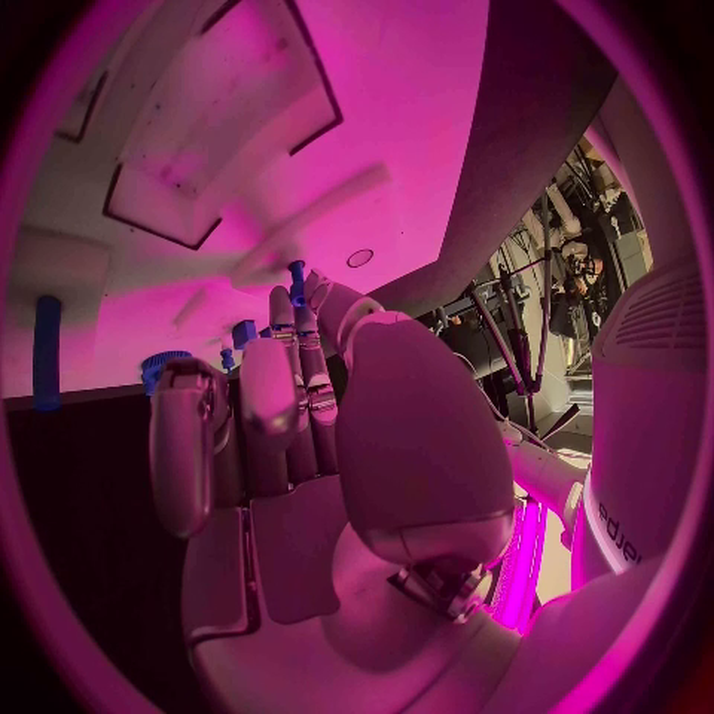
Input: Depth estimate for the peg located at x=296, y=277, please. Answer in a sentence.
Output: The depth of the peg located at x=296, y=277 is 12 centimeters.
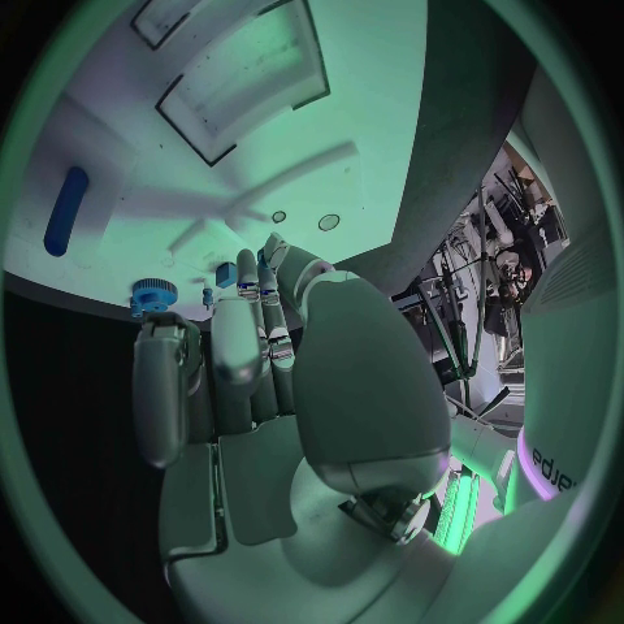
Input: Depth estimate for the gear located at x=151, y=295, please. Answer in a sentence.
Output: The depth of the gear located at x=151, y=295 is 16 centimeters.
